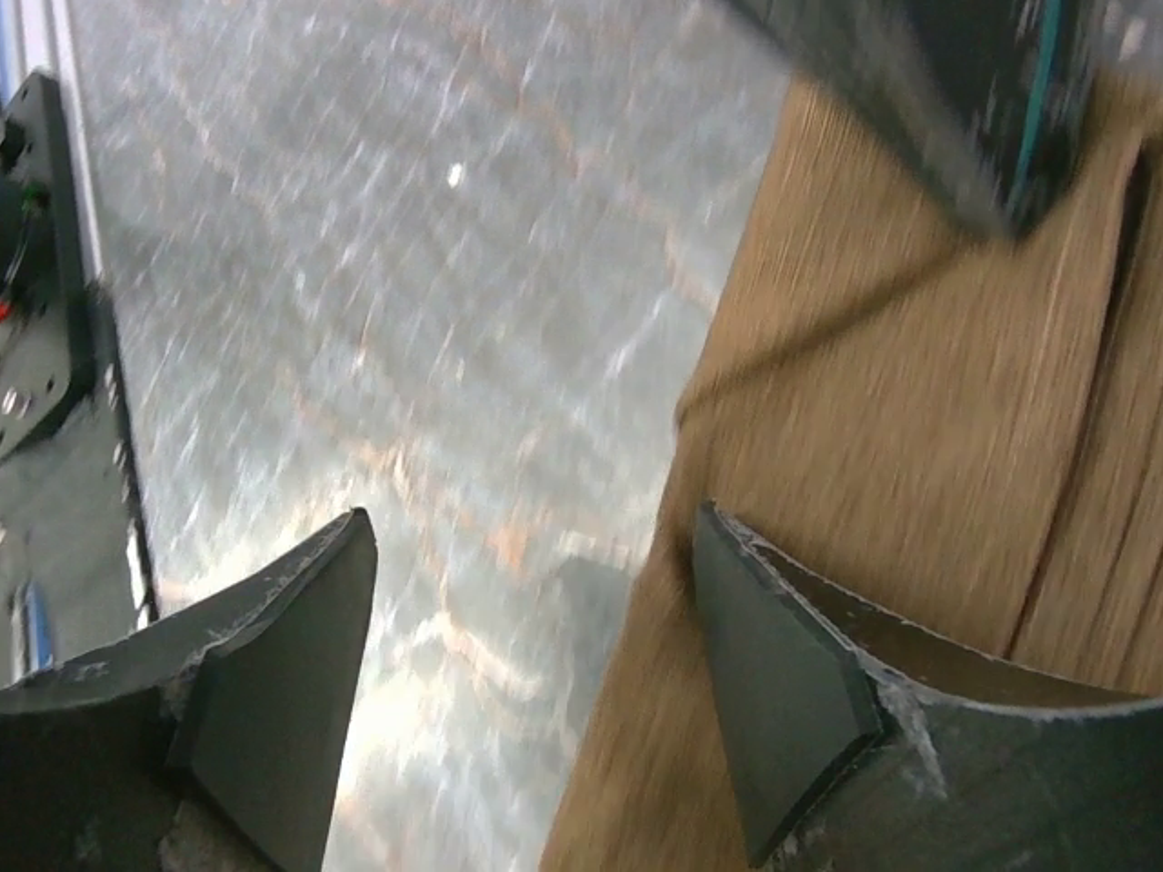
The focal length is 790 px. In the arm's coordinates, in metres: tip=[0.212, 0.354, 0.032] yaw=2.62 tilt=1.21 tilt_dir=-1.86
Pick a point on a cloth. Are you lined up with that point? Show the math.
Cloth: at (1002, 426)
Spot straight below the gripper: (599, 541)
Error right in the image: about 0.079 m
Error up in the image: about 0.012 m
Image right, in the arm's axes = (cos(yaw), sin(yaw)) = (cos(2.62), sin(2.62)) = (-0.867, 0.498)
Image up, in the arm's axes = (-sin(yaw), cos(yaw)) = (-0.498, -0.867)
Move = error right * image right + error up * image up = 0.079 * (-0.867, 0.498) + 0.012 * (-0.498, -0.867) = (-0.074, 0.029) m
Goal = tip + move = (0.212, 0.354) + (-0.074, 0.029) = (0.138, 0.383) m
Length of the move = sqrt((-0.074)^2 + 0.029^2) = 0.079 m
Lined up (within 0.02 m)? 0.079 >= 0.02, so no
